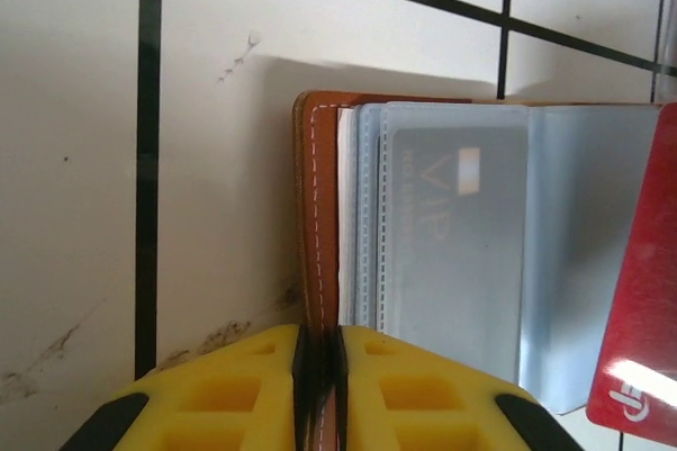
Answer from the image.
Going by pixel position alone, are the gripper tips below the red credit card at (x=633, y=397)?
no

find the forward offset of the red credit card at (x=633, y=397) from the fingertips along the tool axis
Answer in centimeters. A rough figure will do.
around 1 cm

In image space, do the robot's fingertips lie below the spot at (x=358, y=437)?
no

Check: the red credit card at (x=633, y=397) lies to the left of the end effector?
no

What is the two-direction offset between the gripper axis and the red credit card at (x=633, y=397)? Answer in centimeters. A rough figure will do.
right 8 cm, then down 3 cm

